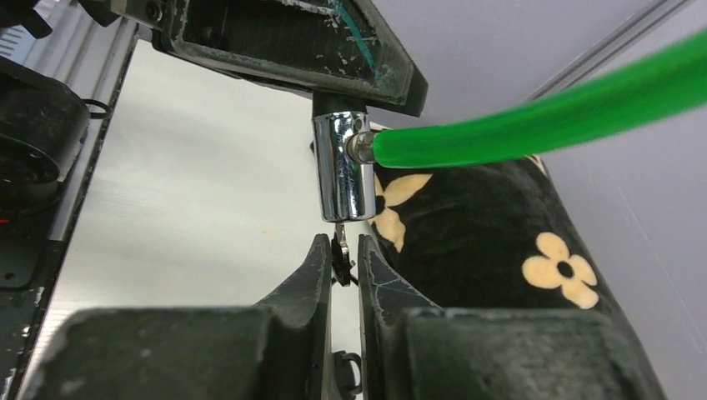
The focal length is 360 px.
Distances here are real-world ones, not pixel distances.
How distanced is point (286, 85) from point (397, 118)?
0.655 meters

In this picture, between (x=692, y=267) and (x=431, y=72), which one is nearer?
(x=692, y=267)

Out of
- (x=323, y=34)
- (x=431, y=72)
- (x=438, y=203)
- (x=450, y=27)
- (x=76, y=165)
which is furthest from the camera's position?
(x=431, y=72)

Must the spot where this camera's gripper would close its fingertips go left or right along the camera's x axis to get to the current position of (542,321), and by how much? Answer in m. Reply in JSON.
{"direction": "right", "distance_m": 0.020}

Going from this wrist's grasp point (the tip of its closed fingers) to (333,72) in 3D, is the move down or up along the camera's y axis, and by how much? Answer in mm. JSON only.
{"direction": "up", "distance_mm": 60}

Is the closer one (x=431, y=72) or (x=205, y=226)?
(x=205, y=226)

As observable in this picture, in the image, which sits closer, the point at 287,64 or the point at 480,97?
the point at 287,64

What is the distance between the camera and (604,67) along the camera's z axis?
65.2cm

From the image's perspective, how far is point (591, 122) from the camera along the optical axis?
67 millimetres

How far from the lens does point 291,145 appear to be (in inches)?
22.84

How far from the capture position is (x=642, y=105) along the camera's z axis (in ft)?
0.203

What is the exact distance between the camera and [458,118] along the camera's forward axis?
2.615ft

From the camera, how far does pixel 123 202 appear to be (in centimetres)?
40.7

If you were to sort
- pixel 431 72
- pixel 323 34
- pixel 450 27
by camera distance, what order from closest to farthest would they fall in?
pixel 323 34 < pixel 450 27 < pixel 431 72

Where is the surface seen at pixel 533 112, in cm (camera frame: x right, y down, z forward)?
(3.8, -1.9, 7.5)

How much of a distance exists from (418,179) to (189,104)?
34.6 centimetres

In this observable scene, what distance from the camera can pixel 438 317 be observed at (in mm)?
34

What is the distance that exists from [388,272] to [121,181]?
0.423 m

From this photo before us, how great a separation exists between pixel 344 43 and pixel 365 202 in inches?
2.14

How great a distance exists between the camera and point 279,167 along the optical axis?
0.547m

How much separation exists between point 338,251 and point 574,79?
75.2 cm

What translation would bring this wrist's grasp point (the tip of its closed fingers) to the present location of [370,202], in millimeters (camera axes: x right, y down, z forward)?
(8, -16, -18)

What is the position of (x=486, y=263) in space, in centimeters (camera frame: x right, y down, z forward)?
(16.8, 7.8, 44.8)

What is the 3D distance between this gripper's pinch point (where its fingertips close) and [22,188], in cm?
32.7

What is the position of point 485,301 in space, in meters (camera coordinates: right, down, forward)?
(0.162, 0.121, 0.434)

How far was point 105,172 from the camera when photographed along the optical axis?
16.24 inches

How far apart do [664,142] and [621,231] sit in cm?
15.3
